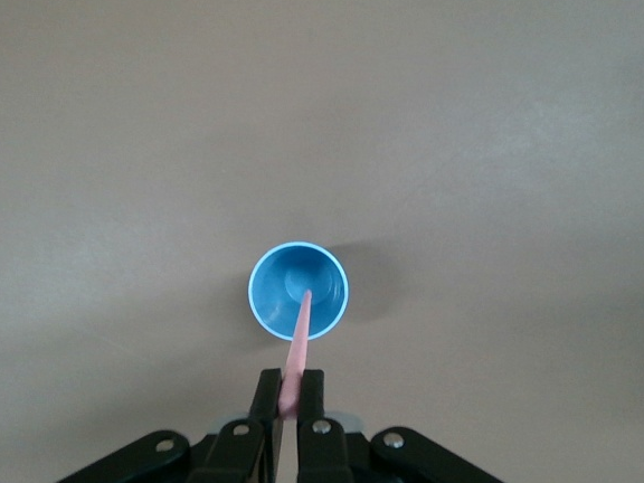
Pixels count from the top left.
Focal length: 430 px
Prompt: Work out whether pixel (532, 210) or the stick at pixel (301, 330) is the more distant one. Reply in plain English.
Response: Looking at pixel (532, 210) and the stick at pixel (301, 330), the one further back is pixel (532, 210).

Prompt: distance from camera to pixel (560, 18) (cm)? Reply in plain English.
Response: The distance from the camera to pixel (560, 18) is 43.5 cm.

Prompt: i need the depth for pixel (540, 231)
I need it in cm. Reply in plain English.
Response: The image puts pixel (540, 231) at a depth of 43.3 cm.

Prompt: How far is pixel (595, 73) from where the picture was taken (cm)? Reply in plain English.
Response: Measured from the camera, pixel (595, 73) is 43.2 cm away.

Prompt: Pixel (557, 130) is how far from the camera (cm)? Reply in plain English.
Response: The range from the camera to pixel (557, 130) is 43.3 cm.

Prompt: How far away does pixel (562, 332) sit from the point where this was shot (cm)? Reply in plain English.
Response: The z-distance from the camera to pixel (562, 332) is 43.0 cm.

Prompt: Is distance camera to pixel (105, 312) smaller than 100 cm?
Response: Yes.

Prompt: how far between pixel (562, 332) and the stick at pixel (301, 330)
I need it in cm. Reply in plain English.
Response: The estimated distance from the stick at pixel (301, 330) to pixel (562, 332) is 34.0 cm.

